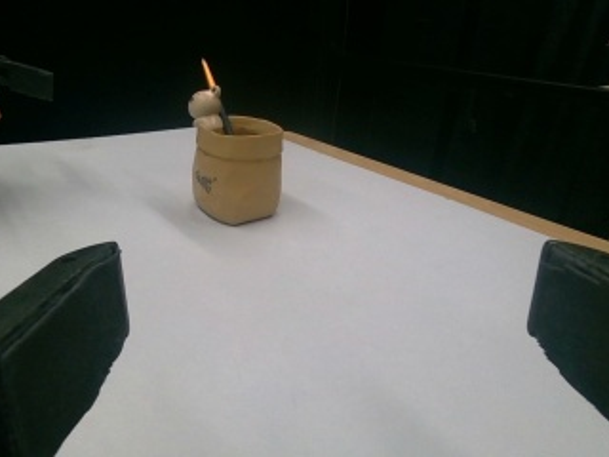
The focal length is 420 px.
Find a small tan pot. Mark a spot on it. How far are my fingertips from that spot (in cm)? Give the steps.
Where the fingertips would meet: pixel (321, 252), depth ≈ 11.2 cm
Small tan pot: pixel (236, 158), depth ≈ 32.8 cm
Ahead = object depth − fingertip depth = 32.8 − 11.2 = 21.6 cm
Right of the fingertips ≈ -5.0 cm
Down from the fingertips ≈ -6.1 cm
Distance = √(ahead² + right² + down²) = √(21.6² + (-5.0)² + (-6.1)²) = 23.0 cm
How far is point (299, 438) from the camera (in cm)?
17.4
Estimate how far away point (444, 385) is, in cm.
20.7
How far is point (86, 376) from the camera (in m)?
0.07
